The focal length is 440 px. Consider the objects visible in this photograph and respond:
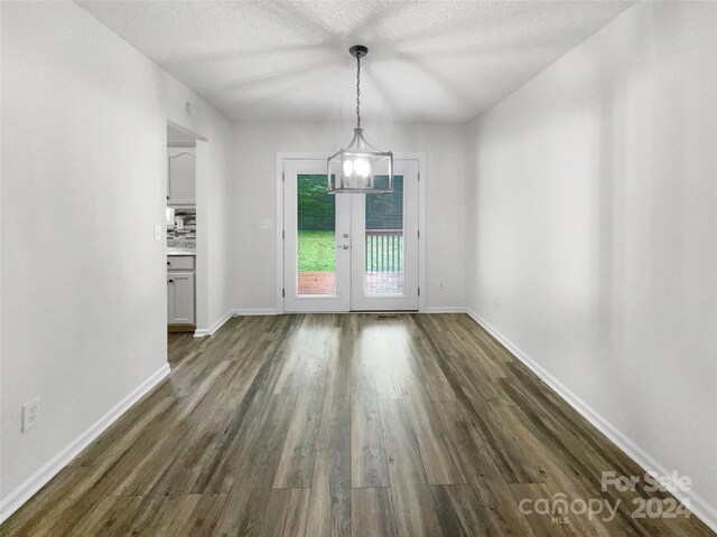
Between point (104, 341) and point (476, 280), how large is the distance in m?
4.00

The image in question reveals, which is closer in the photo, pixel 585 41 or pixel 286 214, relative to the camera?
pixel 585 41

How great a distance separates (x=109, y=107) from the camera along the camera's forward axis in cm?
266

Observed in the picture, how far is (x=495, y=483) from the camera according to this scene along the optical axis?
2.02 meters

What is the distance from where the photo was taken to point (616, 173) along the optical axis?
2.45m

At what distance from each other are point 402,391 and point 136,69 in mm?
2913

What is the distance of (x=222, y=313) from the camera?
205 inches

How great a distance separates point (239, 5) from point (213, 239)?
2.79 meters

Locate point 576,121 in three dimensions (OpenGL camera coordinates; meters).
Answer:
(1.45, 0.98, -2.90)

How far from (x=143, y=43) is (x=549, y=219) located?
3124mm

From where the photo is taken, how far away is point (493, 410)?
2.81 meters

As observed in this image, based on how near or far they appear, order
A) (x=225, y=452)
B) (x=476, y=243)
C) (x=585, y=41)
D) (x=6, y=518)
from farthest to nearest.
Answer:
(x=476, y=243) > (x=585, y=41) > (x=225, y=452) > (x=6, y=518)

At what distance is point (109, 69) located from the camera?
8.73ft

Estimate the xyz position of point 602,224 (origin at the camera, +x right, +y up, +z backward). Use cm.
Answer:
(145, 26, -259)

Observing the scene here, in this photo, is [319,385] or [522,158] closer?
[319,385]

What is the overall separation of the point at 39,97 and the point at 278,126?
3.61 m

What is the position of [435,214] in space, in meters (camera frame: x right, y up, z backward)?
(1.00, 0.71, -5.66)

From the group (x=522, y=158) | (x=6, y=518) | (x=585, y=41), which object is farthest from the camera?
(x=522, y=158)

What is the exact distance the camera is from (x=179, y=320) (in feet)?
15.5

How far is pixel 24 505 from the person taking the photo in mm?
1885

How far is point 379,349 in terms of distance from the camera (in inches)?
162

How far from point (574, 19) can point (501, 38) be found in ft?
1.53

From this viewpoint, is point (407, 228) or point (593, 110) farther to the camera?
point (407, 228)
